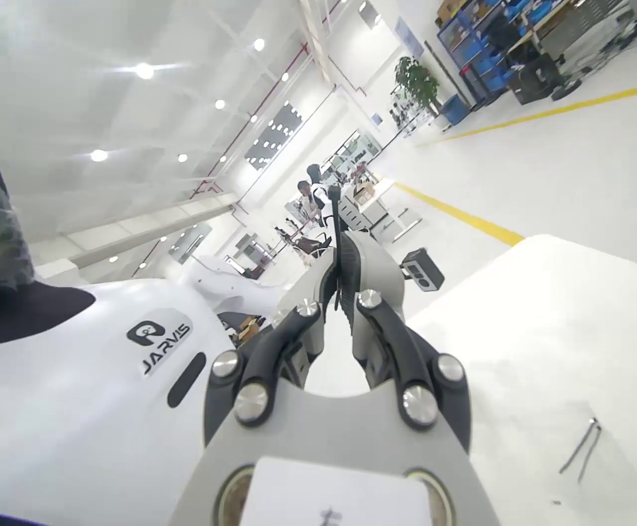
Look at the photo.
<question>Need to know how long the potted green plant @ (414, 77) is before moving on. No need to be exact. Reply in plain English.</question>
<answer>Around 4 feet, longest side.</answer>
